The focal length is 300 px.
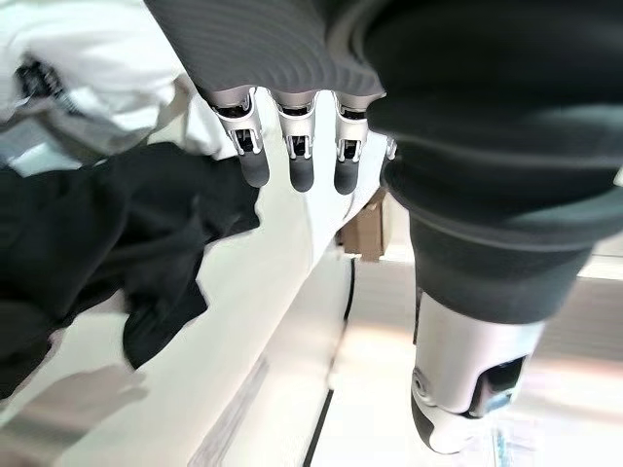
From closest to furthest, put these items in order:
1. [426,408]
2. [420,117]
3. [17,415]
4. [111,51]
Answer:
[420,117] < [426,408] < [111,51] < [17,415]

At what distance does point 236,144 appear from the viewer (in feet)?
0.458

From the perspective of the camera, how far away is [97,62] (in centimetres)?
20.4

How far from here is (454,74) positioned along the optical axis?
0.156 feet

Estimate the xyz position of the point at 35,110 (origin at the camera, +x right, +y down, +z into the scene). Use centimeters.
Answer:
(-20.6, -10.2, 21.2)

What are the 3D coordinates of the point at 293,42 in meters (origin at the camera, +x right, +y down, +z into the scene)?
(-0.006, -0.045, 0.064)

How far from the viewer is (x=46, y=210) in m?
0.208

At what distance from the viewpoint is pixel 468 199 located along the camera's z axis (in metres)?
0.053

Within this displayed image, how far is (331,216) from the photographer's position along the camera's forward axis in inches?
32.28

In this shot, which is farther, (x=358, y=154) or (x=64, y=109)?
(x=64, y=109)

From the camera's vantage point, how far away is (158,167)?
0.828 ft

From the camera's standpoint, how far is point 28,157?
0.226m

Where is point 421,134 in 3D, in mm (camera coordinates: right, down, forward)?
(18, -21, 55)

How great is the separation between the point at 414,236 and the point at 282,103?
6.9cm

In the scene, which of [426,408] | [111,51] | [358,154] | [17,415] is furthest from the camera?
[17,415]

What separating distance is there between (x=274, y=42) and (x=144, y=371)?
1.281 feet

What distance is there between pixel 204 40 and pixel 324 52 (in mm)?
28

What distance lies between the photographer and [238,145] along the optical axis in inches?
5.50

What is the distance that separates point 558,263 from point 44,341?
350 mm

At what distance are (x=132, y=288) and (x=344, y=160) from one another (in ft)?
0.870

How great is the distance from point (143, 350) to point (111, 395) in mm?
62

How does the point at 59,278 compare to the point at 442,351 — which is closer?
the point at 442,351

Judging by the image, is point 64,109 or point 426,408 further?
point 64,109
